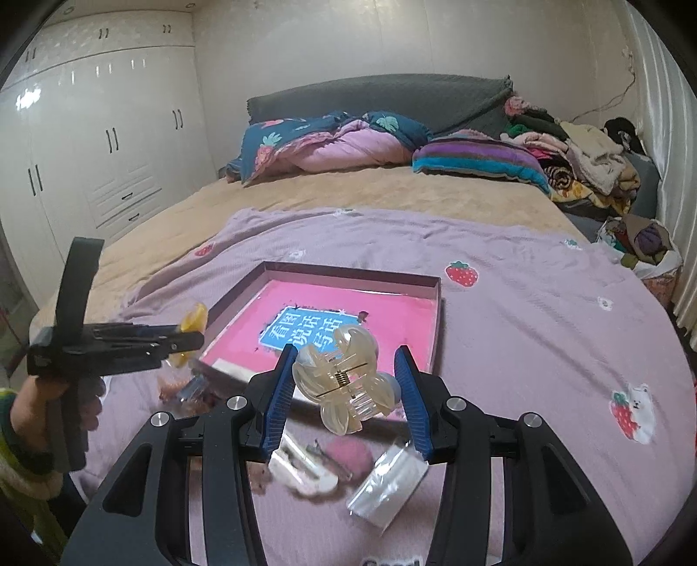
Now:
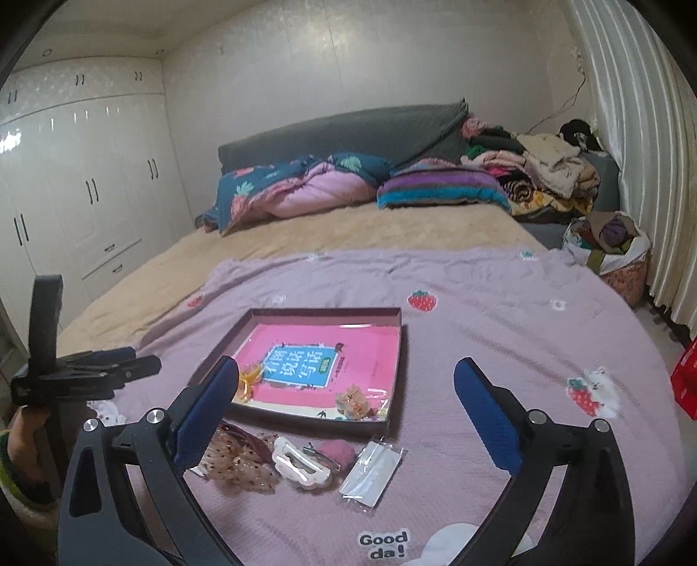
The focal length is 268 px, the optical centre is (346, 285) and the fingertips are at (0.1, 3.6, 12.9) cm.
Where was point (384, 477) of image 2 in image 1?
[403, 493]
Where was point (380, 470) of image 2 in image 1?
[400, 483]
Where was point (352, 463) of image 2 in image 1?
[367, 472]
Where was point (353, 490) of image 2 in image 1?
[363, 505]
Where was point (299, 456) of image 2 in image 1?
[300, 455]
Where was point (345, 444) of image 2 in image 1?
[360, 446]
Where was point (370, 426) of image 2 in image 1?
[394, 425]
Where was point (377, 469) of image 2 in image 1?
[397, 482]
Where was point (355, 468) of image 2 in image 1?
[370, 478]
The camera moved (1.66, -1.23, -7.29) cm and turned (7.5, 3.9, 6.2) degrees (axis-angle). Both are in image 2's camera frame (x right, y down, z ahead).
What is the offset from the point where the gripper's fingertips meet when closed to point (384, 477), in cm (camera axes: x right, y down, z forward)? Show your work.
In image 1: (403, 493)
Lens distortion: large, but it has little effect on this depth
With the camera's turn undone = (403, 493) rotated by (-7.5, -3.9, -6.2) degrees = (416, 544)
Disparity in y = 544 - 477 = 67 px
Pixels from centre = 544 - 285 = 259 px
Depth = (focal length × move down - pixels from centre × move ahead) / disparity = (268 × (-1.23) - 259 × (-7.29)) / 67 = (-329.64 - (-1888.11)) / 67 = 1558.47 / 67 = 23.3 cm
Right of the camera ≈ 4.1 cm
Down from the camera ≈ 20.8 cm
Offset = (right, down, depth) - fingertips = (4.1, 20.8, 23.3) - (0.1, 3.6, 12.9) = (4.0, 17.2, 10.4) cm
If I closed now, would that point be between the fingertips? no
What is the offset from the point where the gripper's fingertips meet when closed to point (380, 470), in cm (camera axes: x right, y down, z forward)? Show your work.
In image 1: (400, 483)
Lens distortion: large, but it has little effect on this depth
With the camera's turn undone = (400, 483) rotated by (-7.5, -3.9, -6.2) degrees = (411, 533)
Disparity in y = 533 - 470 = 63 px
Pixels from centre = 533 - 285 = 248 px
Depth = (focal length × move down - pixels from centre × move ahead) / disparity = (268 × (-1.23) - 248 × (-7.29)) / 63 = (-329.64 - (-1807.92)) / 63 = 1478.28 / 63 = 23.5 cm
Right of the camera ≈ 3.6 cm
Down from the camera ≈ 19.7 cm
Offset = (right, down, depth) - fingertips = (3.6, 19.7, 23.5) - (0.1, 3.6, 12.9) = (3.5, 16.1, 10.6) cm
If I closed now, would that point be between the fingertips? no
